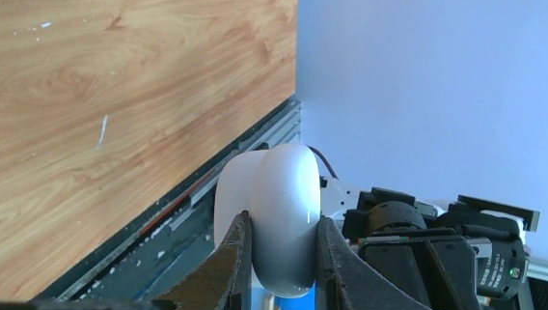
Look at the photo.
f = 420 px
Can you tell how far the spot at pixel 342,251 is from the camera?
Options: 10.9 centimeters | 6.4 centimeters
10.9 centimeters
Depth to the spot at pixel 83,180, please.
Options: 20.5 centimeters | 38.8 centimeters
38.8 centimeters
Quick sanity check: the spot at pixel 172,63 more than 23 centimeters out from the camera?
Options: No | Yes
Yes
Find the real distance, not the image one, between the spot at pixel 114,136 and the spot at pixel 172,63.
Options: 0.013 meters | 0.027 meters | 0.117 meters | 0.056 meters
0.117 meters
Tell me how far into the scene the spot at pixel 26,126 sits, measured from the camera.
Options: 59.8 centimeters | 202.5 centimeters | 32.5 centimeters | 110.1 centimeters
32.5 centimeters
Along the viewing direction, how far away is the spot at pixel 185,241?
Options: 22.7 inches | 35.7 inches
22.7 inches
